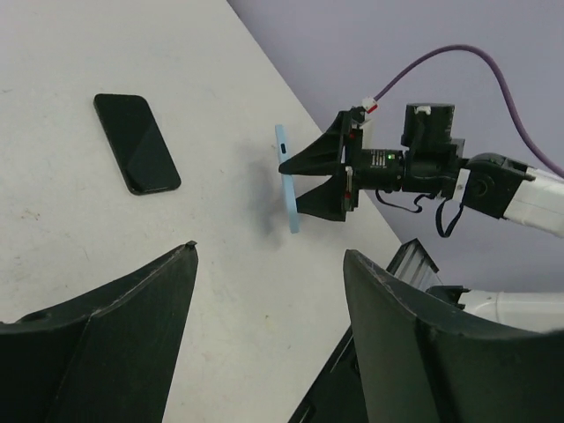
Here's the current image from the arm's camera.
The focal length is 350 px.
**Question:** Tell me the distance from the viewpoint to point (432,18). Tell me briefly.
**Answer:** Point (432,18) sits 622 mm from the camera.

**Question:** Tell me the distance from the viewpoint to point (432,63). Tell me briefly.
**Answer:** Point (432,63) sits 647 mm from the camera.

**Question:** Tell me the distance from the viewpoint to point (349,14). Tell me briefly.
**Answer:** Point (349,14) sits 693 mm from the camera.

